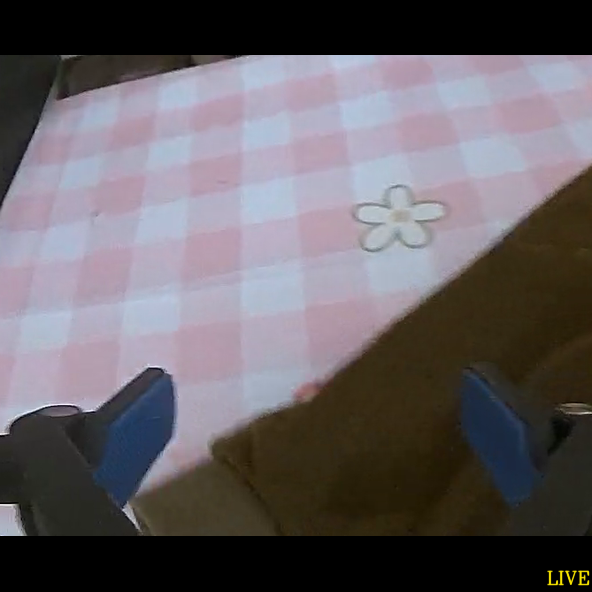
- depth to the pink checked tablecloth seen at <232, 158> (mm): 320
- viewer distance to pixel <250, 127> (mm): 332
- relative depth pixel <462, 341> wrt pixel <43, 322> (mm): -73
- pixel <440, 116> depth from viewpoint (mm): 306
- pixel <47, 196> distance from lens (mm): 336
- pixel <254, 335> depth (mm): 252
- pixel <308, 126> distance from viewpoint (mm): 322
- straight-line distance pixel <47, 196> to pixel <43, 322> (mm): 89
